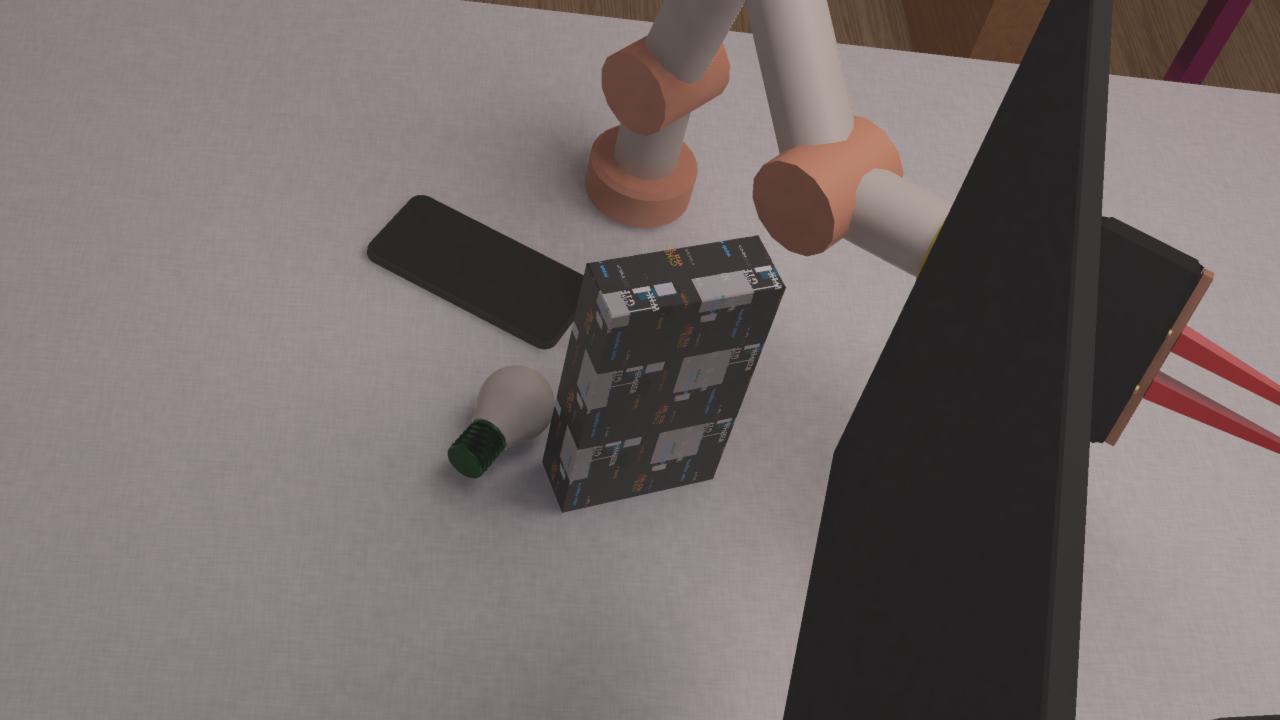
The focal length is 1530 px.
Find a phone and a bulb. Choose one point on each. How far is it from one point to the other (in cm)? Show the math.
Phone: at (479, 270), depth: about 101.9 cm
Bulb: at (503, 418), depth: about 91.0 cm
Offset across the image: about 9.8 cm
Depth offset = 101.9 - 91.0 = 10.9 cm
Distance = sqrt(offset across the image^2 + depth offset^2) = sqrt(9.8^2 + 10.9^2) = 14.7 cm
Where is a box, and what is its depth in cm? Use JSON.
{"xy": [658, 369], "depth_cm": 83.3}
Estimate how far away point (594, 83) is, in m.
1.167
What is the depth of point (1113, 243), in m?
0.792
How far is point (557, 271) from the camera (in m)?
1.030
